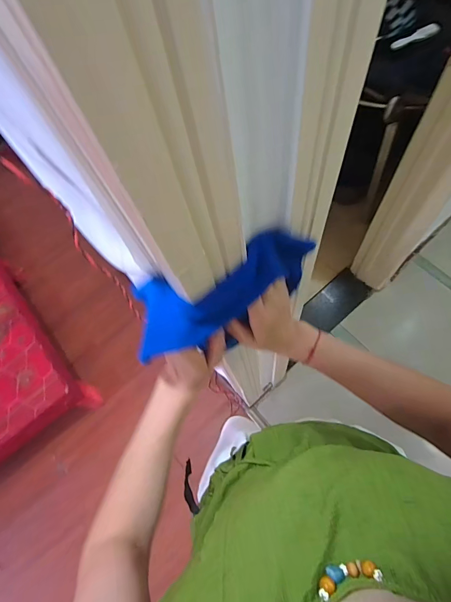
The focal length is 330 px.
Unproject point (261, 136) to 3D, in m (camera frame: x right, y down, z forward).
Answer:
(0.025, -0.117, 0.238)

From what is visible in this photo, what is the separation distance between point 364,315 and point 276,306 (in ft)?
4.280

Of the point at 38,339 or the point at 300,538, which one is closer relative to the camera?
the point at 300,538

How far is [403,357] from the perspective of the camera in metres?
1.534

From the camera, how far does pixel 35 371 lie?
4.075ft

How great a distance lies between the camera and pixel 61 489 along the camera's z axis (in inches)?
56.27

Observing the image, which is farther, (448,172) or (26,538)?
(26,538)

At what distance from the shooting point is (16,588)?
50.66 inches

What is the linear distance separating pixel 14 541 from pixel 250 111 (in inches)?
70.13

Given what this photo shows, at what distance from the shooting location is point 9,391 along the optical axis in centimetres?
122.1

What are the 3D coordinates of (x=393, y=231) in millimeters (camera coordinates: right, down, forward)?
(597, -246, 1188)

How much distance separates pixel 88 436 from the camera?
1.495 m

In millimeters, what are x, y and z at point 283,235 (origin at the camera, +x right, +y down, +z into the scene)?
(61, -69, 354)

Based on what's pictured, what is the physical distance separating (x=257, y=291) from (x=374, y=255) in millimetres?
1128

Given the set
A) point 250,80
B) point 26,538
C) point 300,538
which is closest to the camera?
point 250,80

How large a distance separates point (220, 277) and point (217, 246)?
0.171 ft

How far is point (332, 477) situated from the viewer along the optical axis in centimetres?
27.6

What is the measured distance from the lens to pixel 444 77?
761 mm

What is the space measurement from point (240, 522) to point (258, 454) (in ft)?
0.681

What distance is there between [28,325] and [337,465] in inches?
52.88

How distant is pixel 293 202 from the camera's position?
1.044ft

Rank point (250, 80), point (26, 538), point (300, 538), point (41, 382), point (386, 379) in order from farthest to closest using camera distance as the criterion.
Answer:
point (26, 538), point (41, 382), point (386, 379), point (300, 538), point (250, 80)

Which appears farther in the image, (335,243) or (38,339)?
(335,243)
